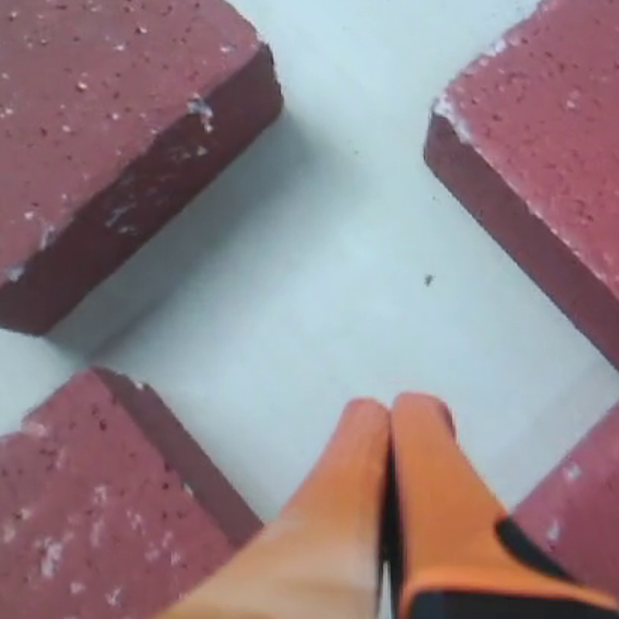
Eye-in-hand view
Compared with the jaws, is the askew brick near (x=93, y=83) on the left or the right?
The askew brick near (x=93, y=83) lies to the gripper's left.
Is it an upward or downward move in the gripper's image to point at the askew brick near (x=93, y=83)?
For pointing at the askew brick near (x=93, y=83), the required shift in the wrist image is up.
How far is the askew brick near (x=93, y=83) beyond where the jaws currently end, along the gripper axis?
Moving straight along its axis, the tool tip reaches the level of the askew brick near (x=93, y=83) after 0.118 m.
